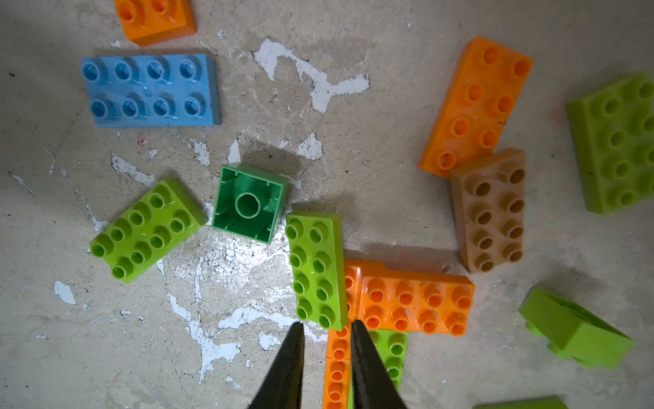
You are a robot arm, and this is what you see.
The estimate for the length of the blue brick at pixel (144, 90) is 0.066 m.
The Euclidean distance from the lime green brick at pixel (157, 223) to the blue brick at pixel (144, 90) measures 0.067 m.
